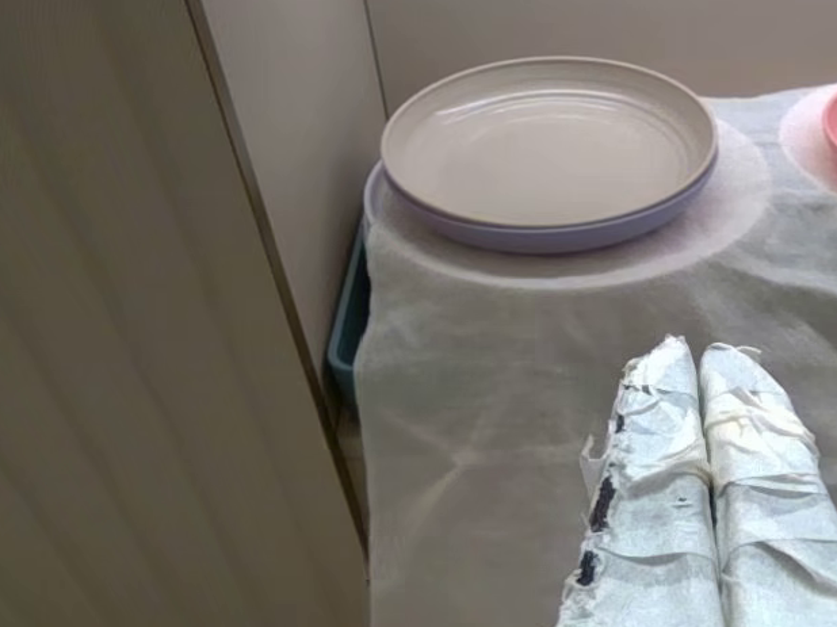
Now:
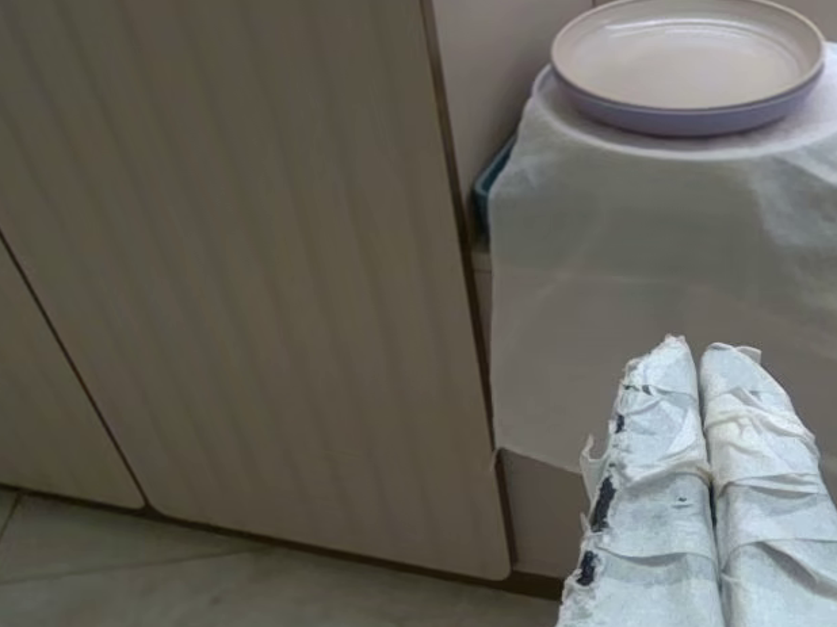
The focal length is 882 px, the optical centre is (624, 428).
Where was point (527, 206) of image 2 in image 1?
[408, 374]
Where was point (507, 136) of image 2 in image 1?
[345, 277]
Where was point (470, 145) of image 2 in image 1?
[313, 307]
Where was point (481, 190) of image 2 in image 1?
[339, 361]
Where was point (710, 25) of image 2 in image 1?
[552, 95]
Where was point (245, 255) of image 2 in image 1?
[3, 506]
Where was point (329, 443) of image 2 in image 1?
out of view
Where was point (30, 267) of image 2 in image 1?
out of view
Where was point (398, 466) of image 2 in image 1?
out of view
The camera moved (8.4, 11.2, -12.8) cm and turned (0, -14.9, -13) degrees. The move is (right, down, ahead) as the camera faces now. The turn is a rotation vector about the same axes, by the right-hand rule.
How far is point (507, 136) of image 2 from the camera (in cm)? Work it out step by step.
Same point in image 1: (345, 277)
Lens distortion: small
Without the rotation = (345, 277) rotated by (0, 14.9, 13) degrees = (620, 252)
Parallax in y = 252 − 136 = 116 px
Pixels from centre = 252 − 428 = -176 px
Depth = (focal length × move down − pixels from centre × move ahead) / parallax = (882 × 11.2 − (-176) × (-12.8)) / 116 = (9878.4 − 2252.8) / 116 = 7625.6 / 116 = 65.7 cm
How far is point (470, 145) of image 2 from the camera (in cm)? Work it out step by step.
Same point in image 1: (313, 307)
Lens distortion: small
Without the rotation = (313, 307) rotated by (0, 14.9, 13) degrees = (585, 275)
Parallax in y = 275 − 145 = 130 px
Pixels from centre = 275 − 428 = -153 px
Depth = (focal length × move down − pixels from centre × move ahead) / parallax = (882 × 11.2 − (-153) × (-12.8)) / 130 = (9878.4 − 1958.4) / 130 = 7920 / 130 = 60.9 cm
